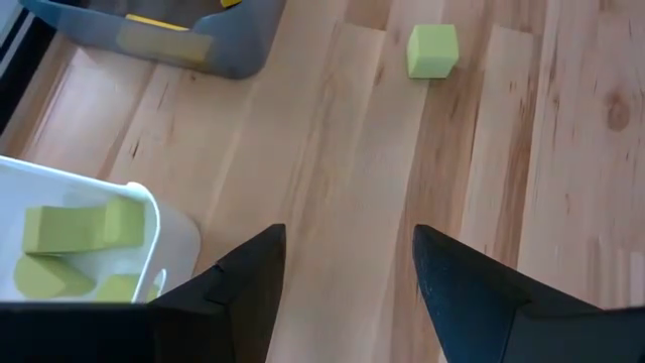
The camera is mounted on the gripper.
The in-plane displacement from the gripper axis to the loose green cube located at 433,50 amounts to 7.1cm right and 6.6cm up.
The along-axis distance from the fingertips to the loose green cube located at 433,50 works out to 16.6cm.
